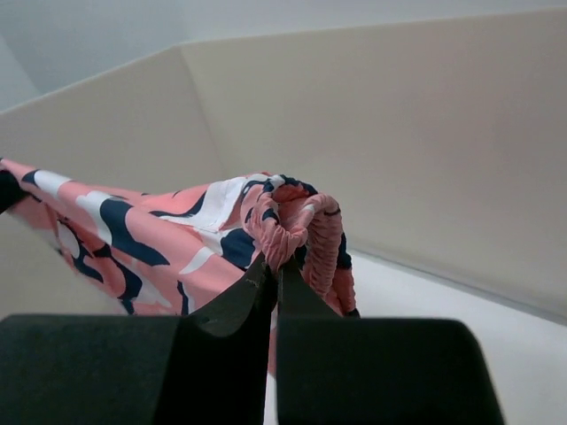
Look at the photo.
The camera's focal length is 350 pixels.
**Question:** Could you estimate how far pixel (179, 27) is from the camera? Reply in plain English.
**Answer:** Roughly 85.9 cm.

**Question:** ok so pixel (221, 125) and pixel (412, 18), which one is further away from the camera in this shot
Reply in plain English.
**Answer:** My answer is pixel (221, 125).

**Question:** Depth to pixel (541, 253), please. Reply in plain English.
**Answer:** 62.9 cm, roughly.

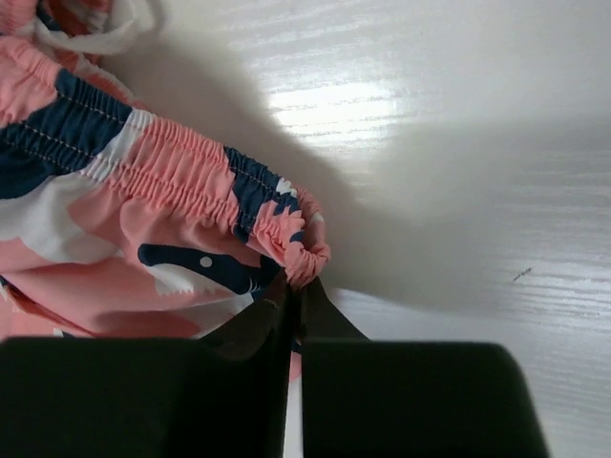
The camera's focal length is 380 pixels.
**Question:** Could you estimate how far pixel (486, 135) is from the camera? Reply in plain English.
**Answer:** Roughly 11.5 cm.

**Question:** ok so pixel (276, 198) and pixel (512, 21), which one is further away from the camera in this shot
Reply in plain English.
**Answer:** My answer is pixel (276, 198).

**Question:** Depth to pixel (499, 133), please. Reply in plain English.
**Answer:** 11.4 cm, roughly.

